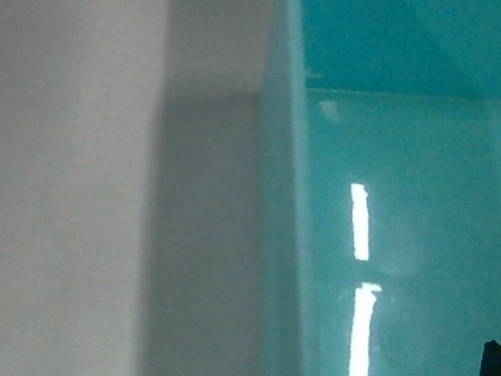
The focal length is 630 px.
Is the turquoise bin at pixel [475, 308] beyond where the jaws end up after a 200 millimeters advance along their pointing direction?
Nope.
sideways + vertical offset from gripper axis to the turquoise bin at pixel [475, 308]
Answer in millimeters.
right 103 / down 72
